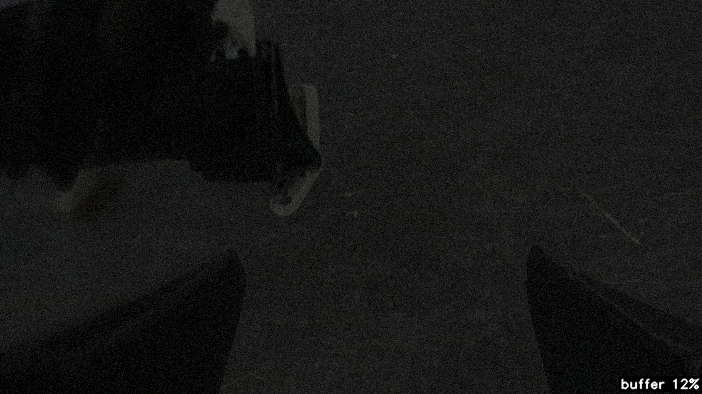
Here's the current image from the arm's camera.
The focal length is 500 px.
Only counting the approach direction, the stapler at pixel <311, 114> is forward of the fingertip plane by twenty-six centimetres.
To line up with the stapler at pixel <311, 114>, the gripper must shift left.
